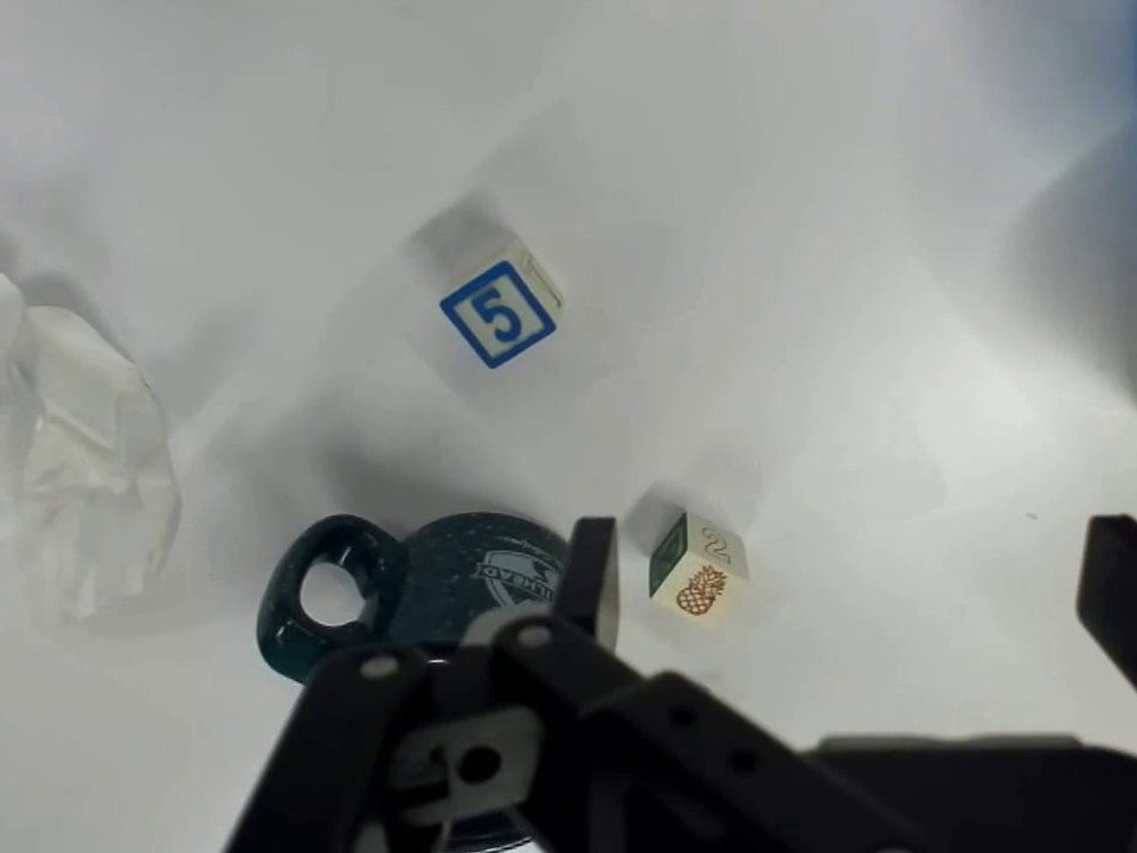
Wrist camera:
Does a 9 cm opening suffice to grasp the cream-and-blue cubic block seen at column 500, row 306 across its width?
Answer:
Yes
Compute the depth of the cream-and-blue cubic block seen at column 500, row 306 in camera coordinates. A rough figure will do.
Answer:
About 30 cm from the camera.
